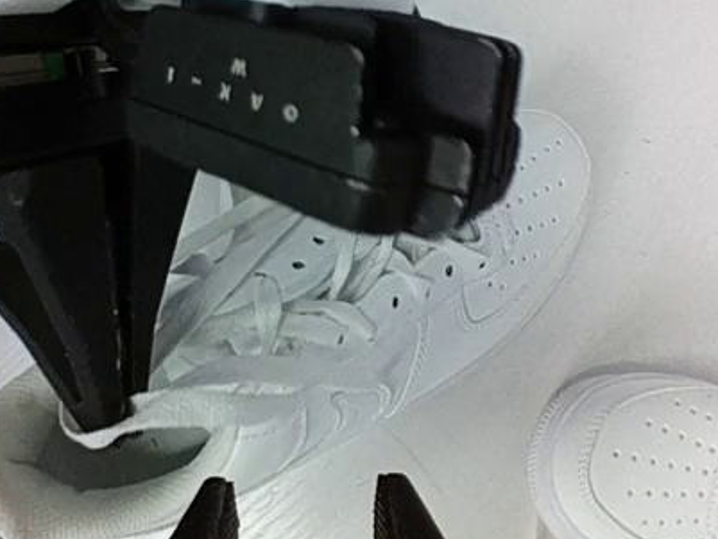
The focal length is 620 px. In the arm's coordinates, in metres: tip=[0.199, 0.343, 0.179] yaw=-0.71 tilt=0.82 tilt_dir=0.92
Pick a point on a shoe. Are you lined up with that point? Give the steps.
Shoe: pixel (303, 328)
Going straight down, the gripper lands at: (333, 448)
Offset right in the picture: about -0.008 m
Offset up in the picture: about 0.039 m
Picture right, in the arm's axes = (cos(yaw), sin(yaw)) = (cos(-0.71), sin(-0.71)) = (0.758, -0.652)
Picture up, in the arm's axes = (-sin(yaw), cos(yaw)) = (0.652, 0.758)
Move = offset right * picture right + offset up * picture up = -0.008 * (0.758, -0.652) + 0.039 * (0.652, 0.758) = (0.019, 0.035) m
New position = tip + move = (0.199, 0.343) + (0.019, 0.035) = (0.218, 0.378) m
Length of the move = sqrt(0.019^2 + 0.035^2) = 0.040 m
Lined up (within 0.02 m)? 0.040 >= 0.02, so no
